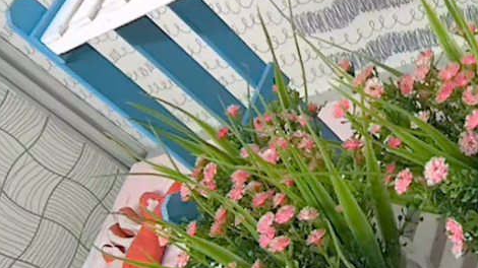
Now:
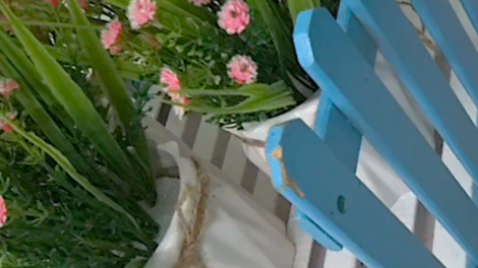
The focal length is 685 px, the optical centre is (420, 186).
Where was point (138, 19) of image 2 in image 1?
[434, 178]
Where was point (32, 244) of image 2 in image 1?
out of view
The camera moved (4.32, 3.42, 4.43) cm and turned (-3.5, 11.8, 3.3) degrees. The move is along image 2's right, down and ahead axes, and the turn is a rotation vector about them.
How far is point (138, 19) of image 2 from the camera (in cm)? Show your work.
Same point in image 1: (434, 178)
Lens distortion: small, but non-square pixels can throw off triangulation
Depth by eye ≈ 23.0 cm
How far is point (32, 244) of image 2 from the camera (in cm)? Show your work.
Same point in image 1: out of view, so can't triangulate
Depth by eye ≈ 26.5 cm
